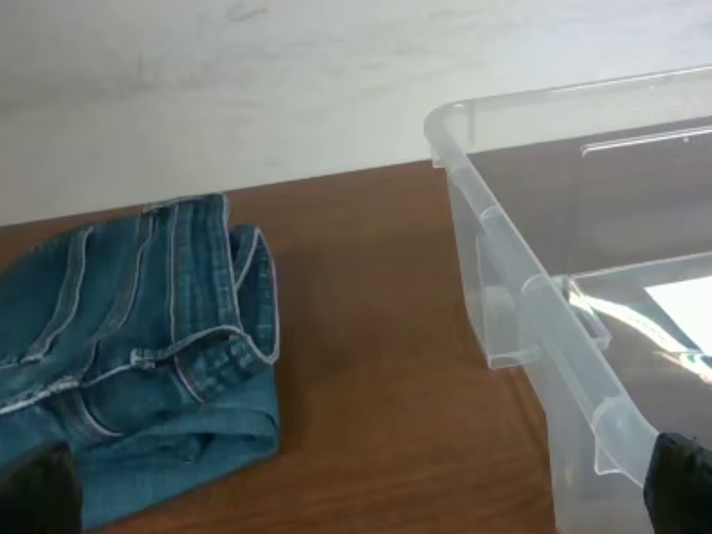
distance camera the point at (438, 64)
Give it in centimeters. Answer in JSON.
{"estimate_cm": 57.7}
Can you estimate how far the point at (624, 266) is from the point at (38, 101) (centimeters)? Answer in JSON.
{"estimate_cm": 54.9}
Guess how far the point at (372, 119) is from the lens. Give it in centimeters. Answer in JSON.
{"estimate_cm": 60.1}
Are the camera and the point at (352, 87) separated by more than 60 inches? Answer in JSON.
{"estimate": false}
